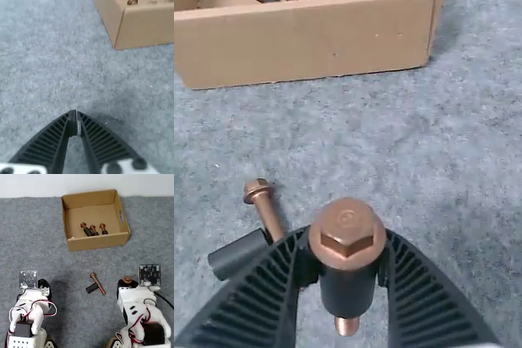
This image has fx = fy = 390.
> What is the distance between the camera and point [515, 290]?
~22.1 cm
> depth of point [244, 119] relative to point [446, 296], how much more
~19.7 cm
> How far does the camera sit from the box located at [293, 38]?
~26.7 cm
> Let me know the depth of point [327, 52].
~27.8 cm
> I want to know how far point [182, 251] is from the camera.
~25.0 cm
